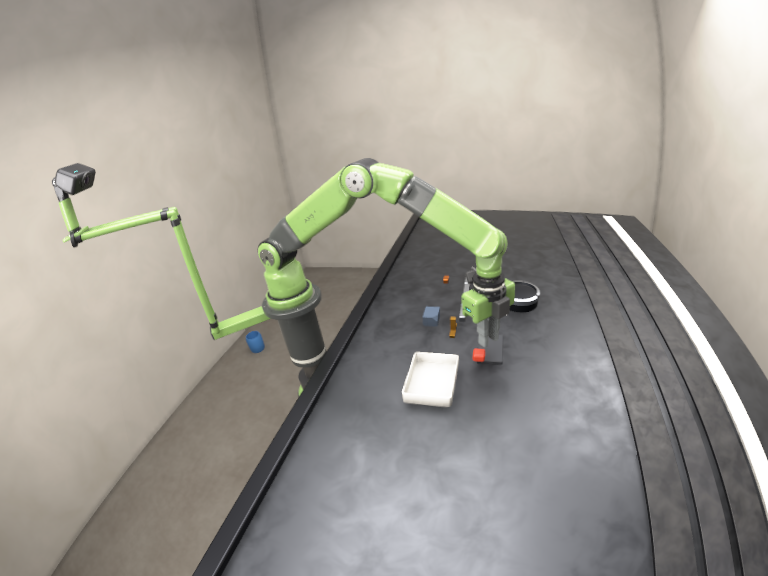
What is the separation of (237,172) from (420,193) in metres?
2.193

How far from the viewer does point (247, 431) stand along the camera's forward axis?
5.421ft

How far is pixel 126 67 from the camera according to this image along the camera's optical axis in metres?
1.255

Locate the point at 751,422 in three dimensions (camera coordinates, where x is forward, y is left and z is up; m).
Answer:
(0.395, -0.790, -0.289)

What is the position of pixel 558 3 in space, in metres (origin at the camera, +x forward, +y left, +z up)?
(1.625, -1.227, 2.001)

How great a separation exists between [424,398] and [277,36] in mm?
2991

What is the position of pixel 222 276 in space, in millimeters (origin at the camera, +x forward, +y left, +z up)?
(2265, 1142, 81)

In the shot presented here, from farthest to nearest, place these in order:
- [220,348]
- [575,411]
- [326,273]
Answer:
1. [326,273]
2. [220,348]
3. [575,411]

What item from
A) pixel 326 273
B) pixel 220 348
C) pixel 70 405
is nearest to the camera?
pixel 70 405

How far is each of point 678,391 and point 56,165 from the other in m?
2.347

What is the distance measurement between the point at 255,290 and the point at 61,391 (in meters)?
1.704

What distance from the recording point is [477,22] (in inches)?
74.23

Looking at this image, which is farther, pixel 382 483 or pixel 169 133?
pixel 169 133

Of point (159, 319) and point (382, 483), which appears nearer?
point (382, 483)

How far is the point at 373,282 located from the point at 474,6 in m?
2.210

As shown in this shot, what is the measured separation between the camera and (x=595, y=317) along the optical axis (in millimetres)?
819

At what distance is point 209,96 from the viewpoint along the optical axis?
1.928 m

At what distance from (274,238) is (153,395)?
1.578 metres

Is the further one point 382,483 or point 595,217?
point 595,217

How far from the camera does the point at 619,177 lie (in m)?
2.138

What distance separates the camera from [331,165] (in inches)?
109.32

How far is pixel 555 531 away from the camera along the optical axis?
38.9 centimetres

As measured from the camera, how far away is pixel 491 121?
88.63 inches
